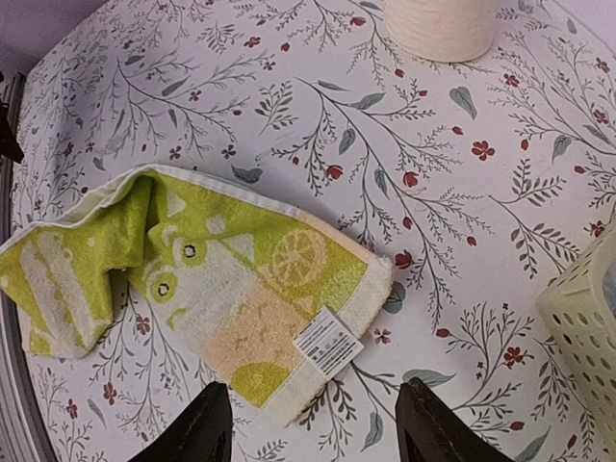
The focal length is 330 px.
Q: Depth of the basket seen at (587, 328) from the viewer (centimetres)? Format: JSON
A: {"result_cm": 11.7}
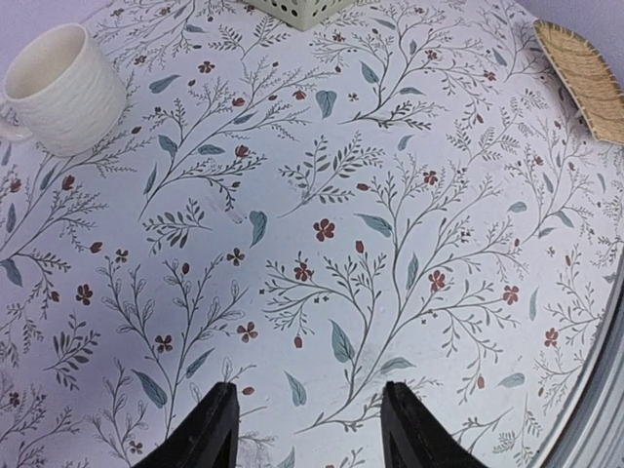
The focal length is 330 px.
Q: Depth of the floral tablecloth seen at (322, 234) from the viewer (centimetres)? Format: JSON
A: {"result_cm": 24.7}
